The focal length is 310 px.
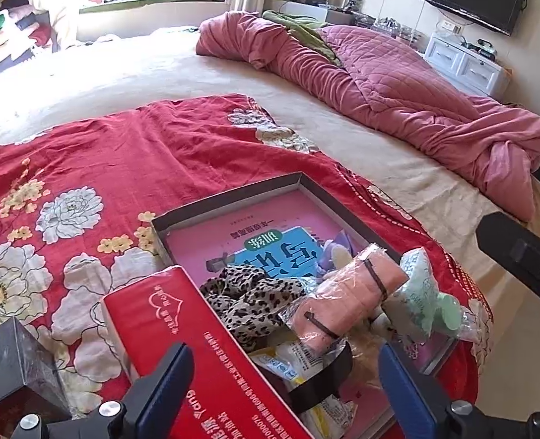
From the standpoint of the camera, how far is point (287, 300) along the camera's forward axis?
0.238 m

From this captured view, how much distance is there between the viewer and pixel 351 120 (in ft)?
2.404

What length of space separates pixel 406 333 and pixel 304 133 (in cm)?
49.3

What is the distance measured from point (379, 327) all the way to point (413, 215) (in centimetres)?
26.7

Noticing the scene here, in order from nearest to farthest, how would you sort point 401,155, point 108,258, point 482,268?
point 108,258 < point 482,268 < point 401,155

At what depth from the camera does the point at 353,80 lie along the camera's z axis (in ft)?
2.551

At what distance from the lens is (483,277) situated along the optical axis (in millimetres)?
372

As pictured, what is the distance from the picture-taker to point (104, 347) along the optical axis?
230mm

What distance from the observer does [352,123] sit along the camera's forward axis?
72.3 centimetres

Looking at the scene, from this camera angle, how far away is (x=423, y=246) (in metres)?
0.397

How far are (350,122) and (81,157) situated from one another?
0.606m

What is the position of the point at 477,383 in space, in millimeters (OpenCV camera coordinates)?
(252, 190, 267)

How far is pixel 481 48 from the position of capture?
4.763 ft

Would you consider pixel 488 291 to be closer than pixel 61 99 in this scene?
Yes

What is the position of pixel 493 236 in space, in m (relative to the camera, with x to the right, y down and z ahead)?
(0.090, 0.003, 0.100)

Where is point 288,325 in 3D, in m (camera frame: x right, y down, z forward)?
(0.014, 0.079, 0.218)

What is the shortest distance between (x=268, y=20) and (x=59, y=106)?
0.776 metres

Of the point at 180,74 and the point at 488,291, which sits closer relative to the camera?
the point at 488,291

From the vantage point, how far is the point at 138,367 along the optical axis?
154mm

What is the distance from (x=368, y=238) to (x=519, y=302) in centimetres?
38.0

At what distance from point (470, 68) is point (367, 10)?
4.204ft

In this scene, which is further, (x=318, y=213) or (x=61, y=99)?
(x=61, y=99)

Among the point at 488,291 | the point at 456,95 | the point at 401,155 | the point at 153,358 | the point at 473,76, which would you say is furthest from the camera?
the point at 473,76
